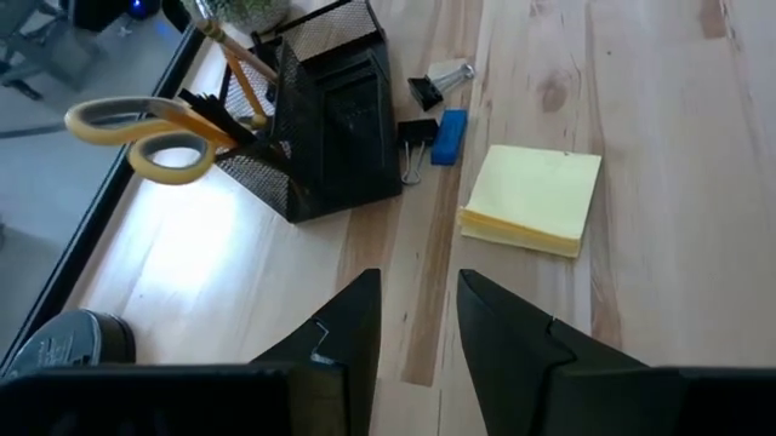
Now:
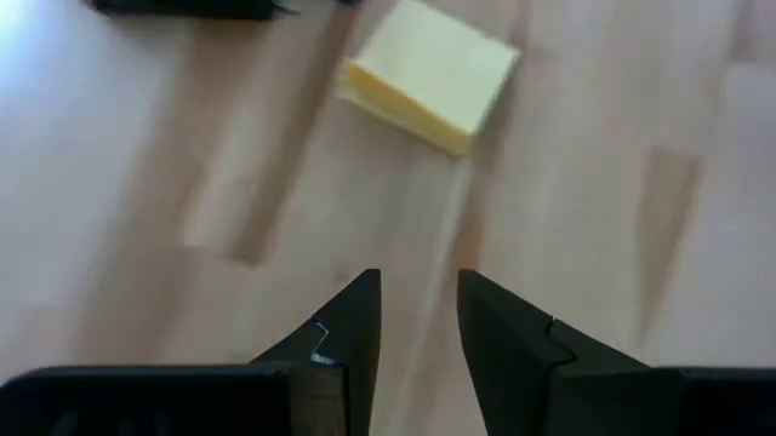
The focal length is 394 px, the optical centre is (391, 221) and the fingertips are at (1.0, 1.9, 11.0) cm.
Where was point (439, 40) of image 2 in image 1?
[528, 169]
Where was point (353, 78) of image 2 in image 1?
[465, 219]
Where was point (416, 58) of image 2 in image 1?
[513, 189]
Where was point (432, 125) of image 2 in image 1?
[541, 238]
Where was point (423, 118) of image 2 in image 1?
[532, 234]
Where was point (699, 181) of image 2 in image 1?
out of view
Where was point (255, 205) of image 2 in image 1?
[415, 334]
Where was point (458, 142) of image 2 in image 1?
[568, 247]
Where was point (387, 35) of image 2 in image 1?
[483, 179]
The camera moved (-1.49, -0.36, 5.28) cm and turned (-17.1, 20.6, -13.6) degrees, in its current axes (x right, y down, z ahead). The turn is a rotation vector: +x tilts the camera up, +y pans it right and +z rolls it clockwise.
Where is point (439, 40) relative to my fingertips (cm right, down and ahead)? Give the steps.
Same point in image 1: (528, 169)
Lens distortion: small
With the camera's turn undone = (528, 169) rotated by (17.1, -20.6, 13.6) degrees = (409, 67)
Shift in x = 409 - 439 = -30 px
Pixels from centre = 409 - 391 = 18 px
Depth = (focal length * move right - pixels from centre * move ahead) / shift = (394 * (-1.49) - 18 * 5.28) / (-30) = (-587.06 - 95.04) / (-30) = -682.1 / (-30) = 22.7 cm
Right of the camera = (x - centre x) * depth / focal length = (439 - 391) * 22.7 / 394 = 2.8 cm
Down from the camera = (y - centre y) * depth / focal length = (40 - 221) * 22.7 / 394 = -10.4 cm
From the fingertips = (right, down, depth) - fingertips = (2.8, -10.4, 22.7) - (1.0, 1.9, 11.0) = (1.8, -12.3, 11.7) cm
Would closing now pinch that exact spot? no
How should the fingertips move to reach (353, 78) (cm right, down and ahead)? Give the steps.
Same point in image 1: (465, 219)
Lens distortion: small, but the parallax is too slight for a reliable depth
Depth: about 20.8 cm
Right of the camera = (x - centre x) * depth / focal length = (353 - 391) * 20.8 / 394 = -2.0 cm
Down from the camera = (y - centre y) * depth / focal length = (78 - 221) * 20.8 / 394 = -7.5 cm
From the fingertips = (right, down, depth) - fingertips = (-2.0, -7.5, 20.8) - (1.0, 1.9, 11.0) = (-3.0, -9.4, 9.8) cm
Would closing now pinch that exact spot? no
